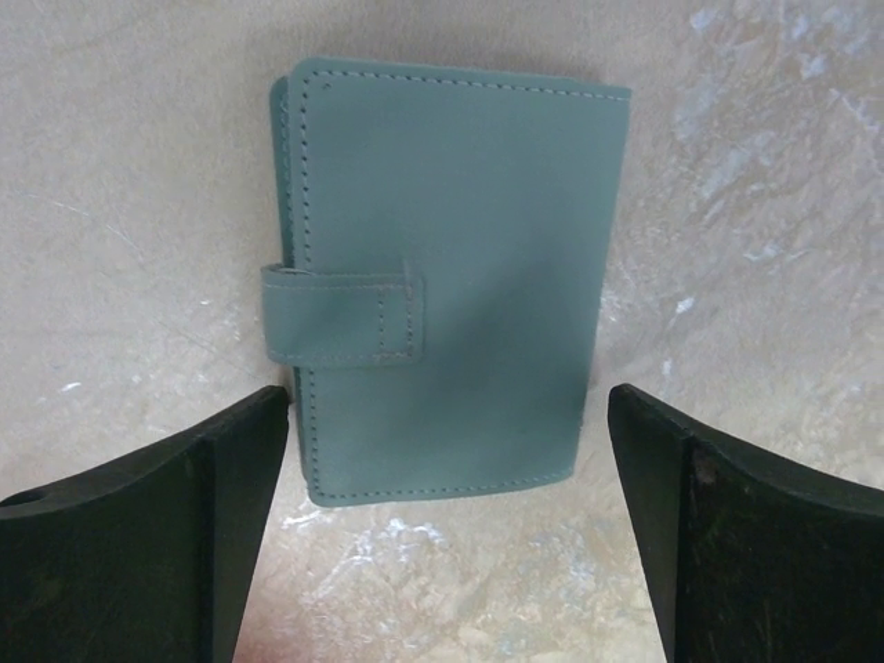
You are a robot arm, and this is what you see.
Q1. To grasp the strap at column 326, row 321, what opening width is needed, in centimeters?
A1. 2.2cm.

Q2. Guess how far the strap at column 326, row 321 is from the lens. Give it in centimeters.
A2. 12.5cm.

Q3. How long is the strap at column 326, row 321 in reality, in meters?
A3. 0.036m.

